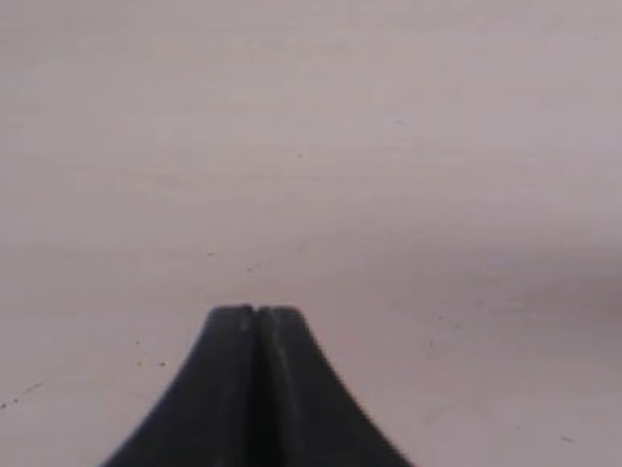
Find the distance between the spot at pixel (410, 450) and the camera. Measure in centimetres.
31.2 centimetres

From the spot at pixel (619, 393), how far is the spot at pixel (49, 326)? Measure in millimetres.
240 millimetres

